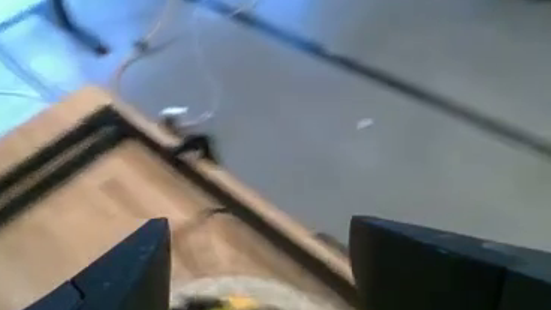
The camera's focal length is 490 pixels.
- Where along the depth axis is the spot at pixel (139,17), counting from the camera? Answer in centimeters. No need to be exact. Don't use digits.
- Two hundred seventy-two centimetres
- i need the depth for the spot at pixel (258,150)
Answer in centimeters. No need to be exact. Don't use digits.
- One hundred ninety-five centimetres
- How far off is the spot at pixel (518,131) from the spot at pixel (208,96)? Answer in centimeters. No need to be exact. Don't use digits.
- One hundred twenty-six centimetres
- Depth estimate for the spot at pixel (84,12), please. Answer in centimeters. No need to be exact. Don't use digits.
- Two hundred eighty centimetres
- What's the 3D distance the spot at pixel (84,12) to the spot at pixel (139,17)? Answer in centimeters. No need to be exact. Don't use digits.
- Thirty-eight centimetres
